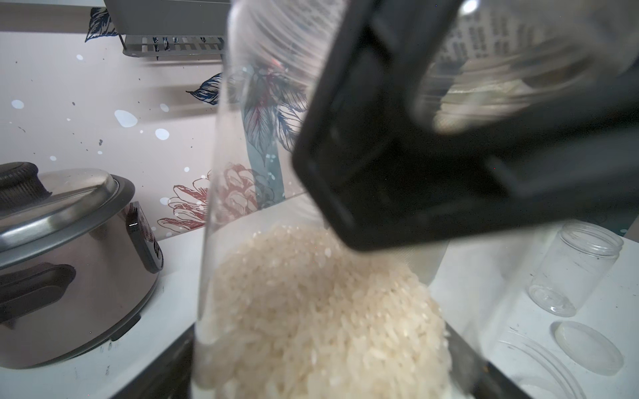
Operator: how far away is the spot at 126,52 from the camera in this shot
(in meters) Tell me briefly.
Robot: The spot at 126,52 is at a depth of 0.298 meters.
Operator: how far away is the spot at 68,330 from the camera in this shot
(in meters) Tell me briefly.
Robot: The spot at 68,330 is at a depth of 0.261 meters.
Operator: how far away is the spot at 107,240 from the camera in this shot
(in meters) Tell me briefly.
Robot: The spot at 107,240 is at a depth of 0.280 meters.
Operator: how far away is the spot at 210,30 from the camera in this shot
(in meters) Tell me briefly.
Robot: The spot at 210,30 is at a depth of 0.317 meters.
